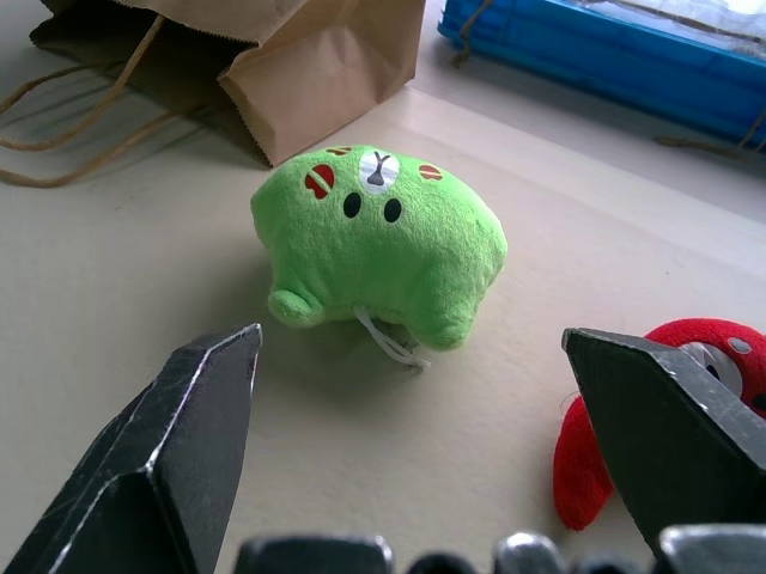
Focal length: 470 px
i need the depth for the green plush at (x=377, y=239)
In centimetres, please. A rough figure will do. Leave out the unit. 17
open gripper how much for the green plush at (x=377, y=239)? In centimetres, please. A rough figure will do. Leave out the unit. 7
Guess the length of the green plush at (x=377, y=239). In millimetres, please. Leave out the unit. 98
